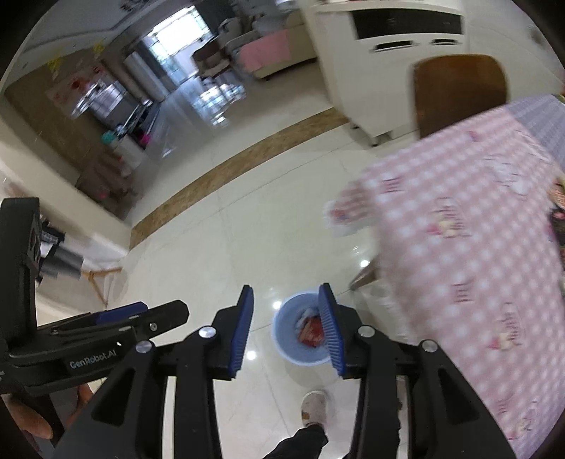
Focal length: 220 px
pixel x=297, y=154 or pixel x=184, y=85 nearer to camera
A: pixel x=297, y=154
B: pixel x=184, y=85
A
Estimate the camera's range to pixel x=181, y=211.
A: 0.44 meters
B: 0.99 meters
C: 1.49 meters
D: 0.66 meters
C
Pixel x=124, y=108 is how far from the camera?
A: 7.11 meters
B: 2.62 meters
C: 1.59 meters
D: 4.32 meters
B
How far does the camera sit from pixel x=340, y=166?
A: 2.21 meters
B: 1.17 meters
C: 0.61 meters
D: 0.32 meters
B
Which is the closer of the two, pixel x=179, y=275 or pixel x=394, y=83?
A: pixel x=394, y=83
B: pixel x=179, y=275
A
